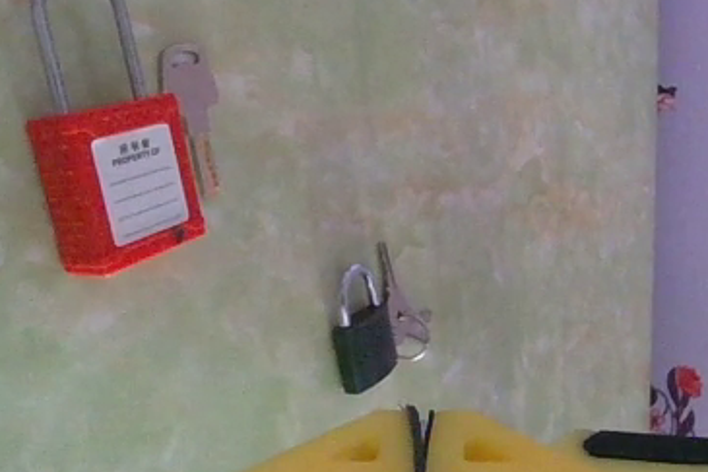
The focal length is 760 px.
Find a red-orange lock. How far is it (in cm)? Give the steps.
Location: (113, 162)
Endpoints: (27, 133), (172, 95)
Span in pixels = sqrt((172 - 27)^2 + (133 - 95)^2) = 150 px
Real span: about 4.1 cm
Distance = focal length * real span / span in pixels = 760 * 4.1 / 150 = 20.8 cm
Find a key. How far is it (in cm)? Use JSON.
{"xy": [187, 74], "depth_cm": 25.8}
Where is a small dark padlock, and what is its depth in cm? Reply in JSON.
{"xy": [363, 340], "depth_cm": 31.8}
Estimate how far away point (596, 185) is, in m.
0.60
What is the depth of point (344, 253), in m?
0.33
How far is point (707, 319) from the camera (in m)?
0.74
